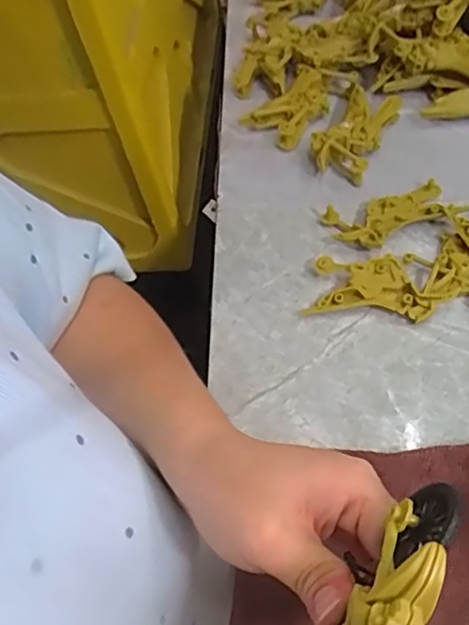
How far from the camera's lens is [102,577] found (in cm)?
24.6

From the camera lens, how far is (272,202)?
20.63 inches

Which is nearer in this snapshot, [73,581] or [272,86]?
[73,581]

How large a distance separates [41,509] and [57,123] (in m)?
0.358

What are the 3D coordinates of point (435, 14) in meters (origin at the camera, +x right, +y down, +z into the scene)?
(0.174, -0.248, 0.548)

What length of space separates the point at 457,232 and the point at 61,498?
34.2cm

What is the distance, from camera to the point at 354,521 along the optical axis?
9.21 inches

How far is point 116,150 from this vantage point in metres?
0.541

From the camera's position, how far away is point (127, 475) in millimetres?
278

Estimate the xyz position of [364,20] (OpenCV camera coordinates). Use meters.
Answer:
(0.123, -0.263, 0.601)

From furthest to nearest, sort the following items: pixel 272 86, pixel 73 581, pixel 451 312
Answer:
pixel 272 86 → pixel 451 312 → pixel 73 581

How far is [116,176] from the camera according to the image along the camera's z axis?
572mm

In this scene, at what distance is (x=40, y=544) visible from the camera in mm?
233

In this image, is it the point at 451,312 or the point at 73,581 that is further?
the point at 451,312

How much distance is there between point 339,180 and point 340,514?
35.0 centimetres

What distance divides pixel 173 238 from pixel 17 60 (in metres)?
0.178

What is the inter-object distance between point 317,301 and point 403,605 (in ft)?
0.926

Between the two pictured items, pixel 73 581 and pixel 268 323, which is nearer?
pixel 73 581

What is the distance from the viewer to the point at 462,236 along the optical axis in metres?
0.453

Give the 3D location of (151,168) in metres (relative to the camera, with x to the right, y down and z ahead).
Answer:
(-0.062, -0.110, 0.536)

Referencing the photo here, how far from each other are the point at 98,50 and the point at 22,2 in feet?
0.165

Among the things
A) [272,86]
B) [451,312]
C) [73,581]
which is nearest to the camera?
[73,581]

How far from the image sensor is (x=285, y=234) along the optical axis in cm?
49.8
